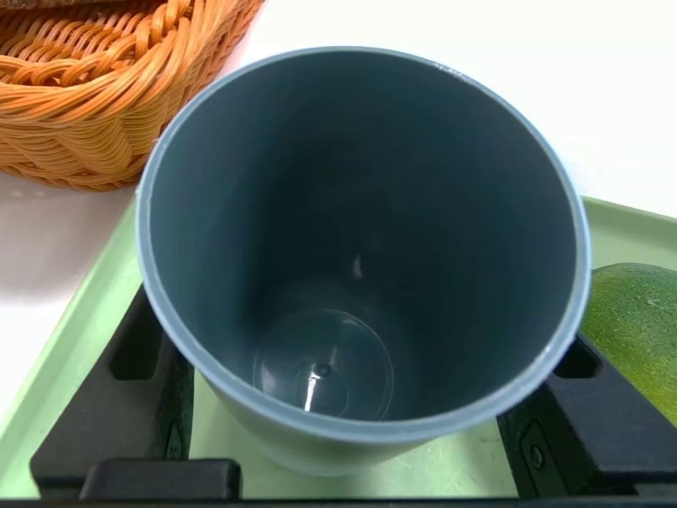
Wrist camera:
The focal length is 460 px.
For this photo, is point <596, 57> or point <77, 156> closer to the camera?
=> point <77, 156>
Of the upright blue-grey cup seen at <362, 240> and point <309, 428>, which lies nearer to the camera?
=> point <309, 428>
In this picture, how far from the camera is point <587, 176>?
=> roughly 23.5 centimeters
